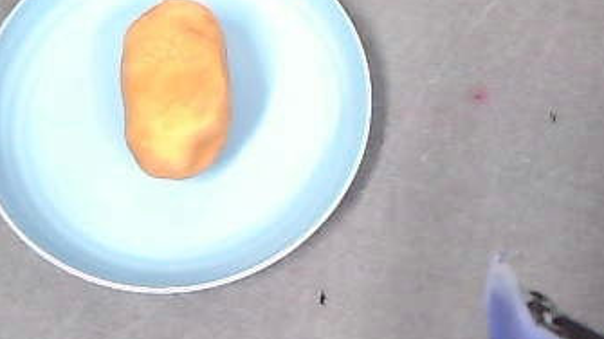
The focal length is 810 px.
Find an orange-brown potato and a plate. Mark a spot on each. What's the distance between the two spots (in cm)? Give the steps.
Orange-brown potato: pixel (175, 78), depth ≈ 36.9 cm
Plate: pixel (123, 229), depth ≈ 40.0 cm
Difference across the image ≈ 7.7 cm
Depth difference = 40.0 − 36.9 = 3.1 cm
Straight-line distance = √(difference across the image² + depth difference²) = √(7.7² + 3.1²) = 8.3 cm
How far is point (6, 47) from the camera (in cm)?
42.6
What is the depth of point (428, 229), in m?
0.393
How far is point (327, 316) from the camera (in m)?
0.382
